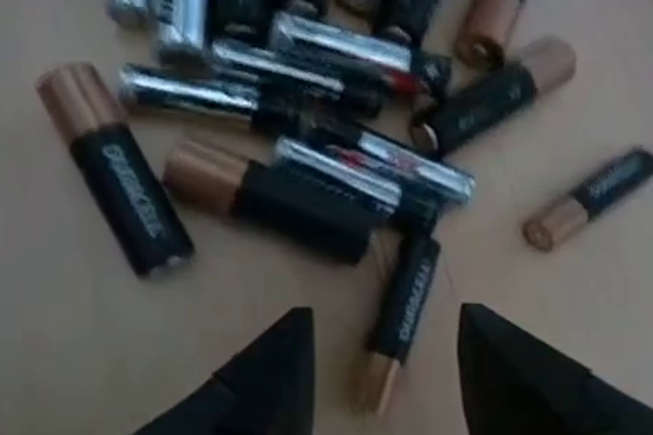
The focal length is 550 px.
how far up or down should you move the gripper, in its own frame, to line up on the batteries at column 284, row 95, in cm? up: 4.0
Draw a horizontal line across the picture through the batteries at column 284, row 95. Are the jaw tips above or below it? below
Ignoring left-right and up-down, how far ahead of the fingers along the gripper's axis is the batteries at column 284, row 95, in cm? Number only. 4.2
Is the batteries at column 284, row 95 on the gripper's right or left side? left
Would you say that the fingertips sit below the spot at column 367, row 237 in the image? yes
